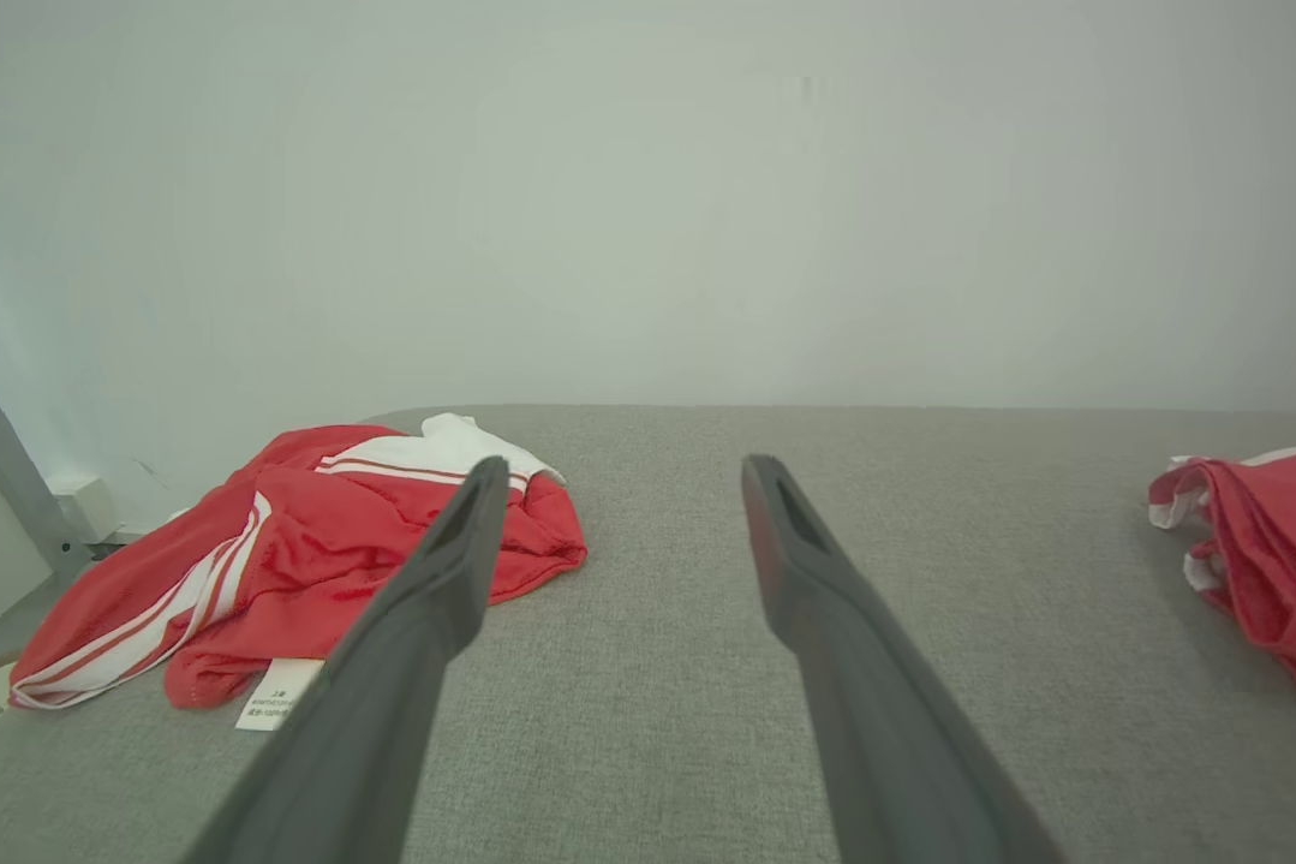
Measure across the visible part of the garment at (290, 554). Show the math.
Physical span ≈ 28.3 cm
Edges: (25, 650), (543, 463)
Apparent span = √((543 − 25)² + (650 − 463)²) = 551 px
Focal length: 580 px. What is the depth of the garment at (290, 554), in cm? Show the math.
Distance from the camera = focal length × physical span ÷ apparent span = 580 × 28.3 ÷ 551 = 29.8 cm
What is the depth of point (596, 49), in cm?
51.0
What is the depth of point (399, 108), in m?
0.550
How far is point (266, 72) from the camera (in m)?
0.547
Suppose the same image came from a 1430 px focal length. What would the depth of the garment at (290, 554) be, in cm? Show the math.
Distance from the camera = focal length × physical span ÷ apparent span = 1430 × 28.3 ÷ 551 = 73.4 cm
